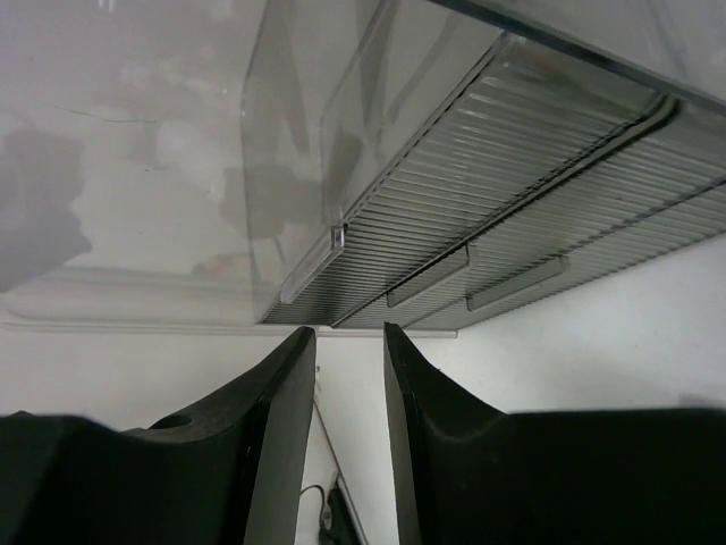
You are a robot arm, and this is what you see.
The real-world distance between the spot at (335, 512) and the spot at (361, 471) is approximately 3 inches.
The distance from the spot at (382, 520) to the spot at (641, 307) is 13 inches.
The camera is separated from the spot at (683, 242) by 8 inches.
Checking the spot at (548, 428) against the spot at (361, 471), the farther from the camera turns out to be the spot at (361, 471).
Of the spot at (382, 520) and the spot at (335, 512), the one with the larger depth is the spot at (335, 512).
